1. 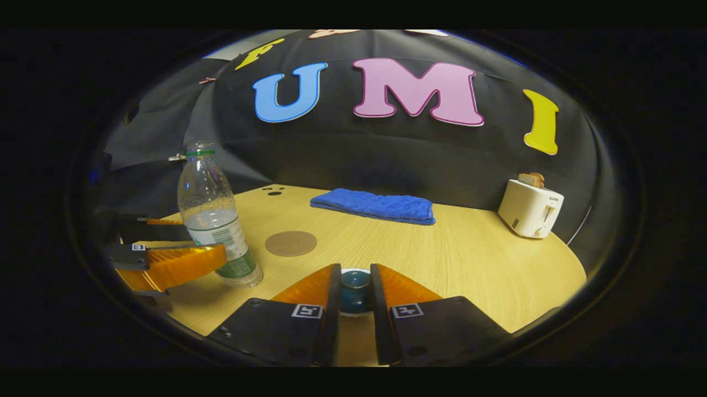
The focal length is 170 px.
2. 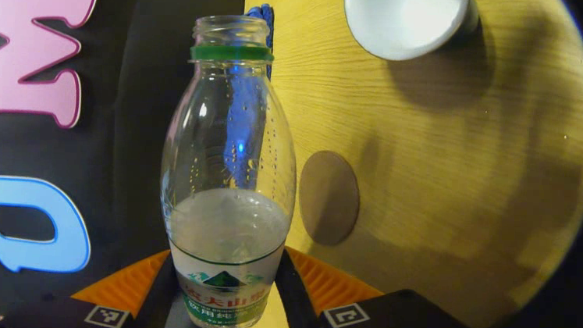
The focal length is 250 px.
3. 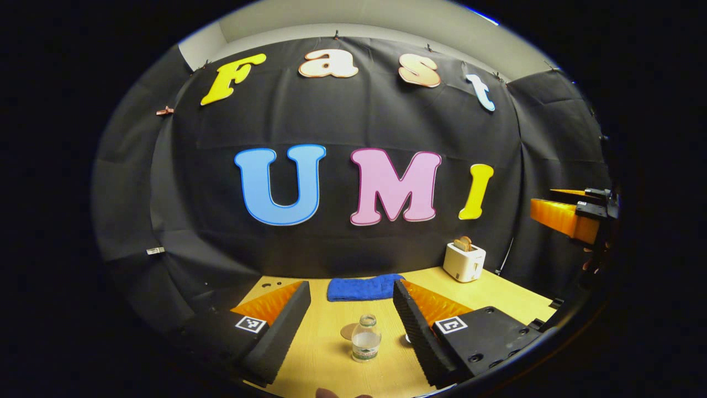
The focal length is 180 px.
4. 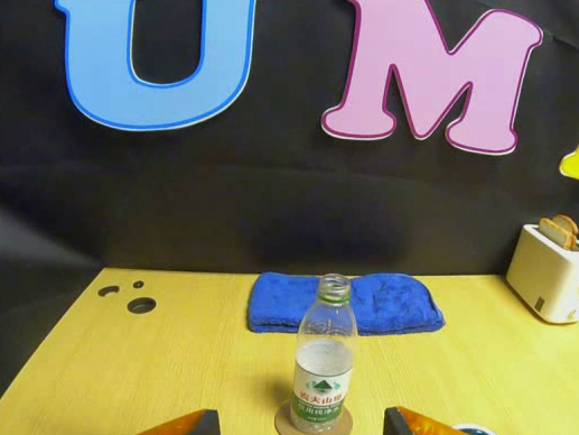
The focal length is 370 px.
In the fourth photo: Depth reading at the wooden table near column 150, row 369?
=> 45.8 cm
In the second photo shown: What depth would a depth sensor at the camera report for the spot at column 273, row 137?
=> 9.6 cm
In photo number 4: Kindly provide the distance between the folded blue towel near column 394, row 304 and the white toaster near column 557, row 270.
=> 34.2 cm
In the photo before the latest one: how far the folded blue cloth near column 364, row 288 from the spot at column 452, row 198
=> 57.3 cm
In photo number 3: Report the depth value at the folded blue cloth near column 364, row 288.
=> 65.4 cm
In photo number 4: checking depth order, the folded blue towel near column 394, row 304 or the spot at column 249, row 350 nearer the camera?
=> The spot at column 249, row 350
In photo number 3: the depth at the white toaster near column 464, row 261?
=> 64.3 cm
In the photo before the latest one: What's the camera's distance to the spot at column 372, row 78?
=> 56.8 cm
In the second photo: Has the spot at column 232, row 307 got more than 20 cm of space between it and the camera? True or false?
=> False
